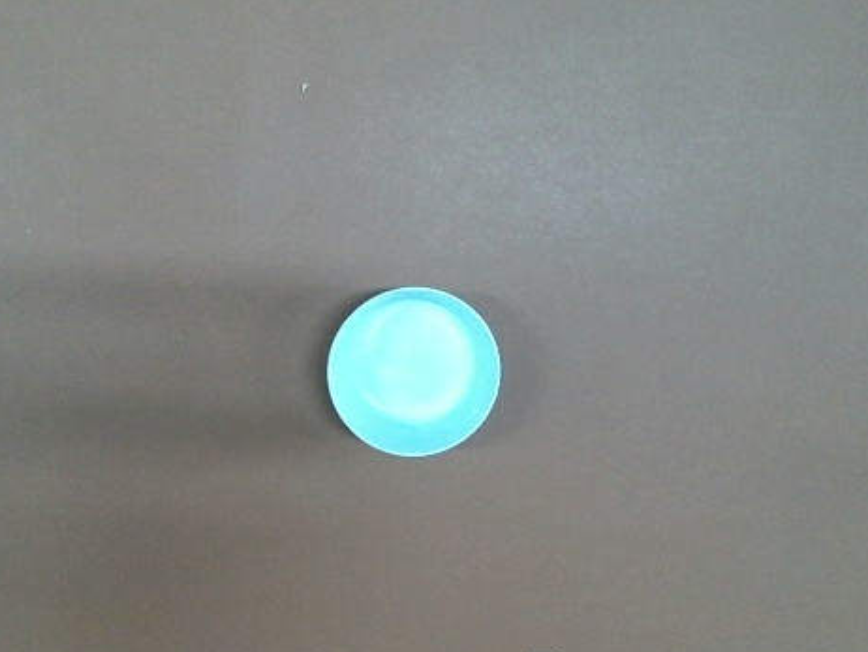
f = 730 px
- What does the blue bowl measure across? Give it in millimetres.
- about 123 millimeters
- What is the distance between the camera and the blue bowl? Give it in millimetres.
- about 540 millimeters
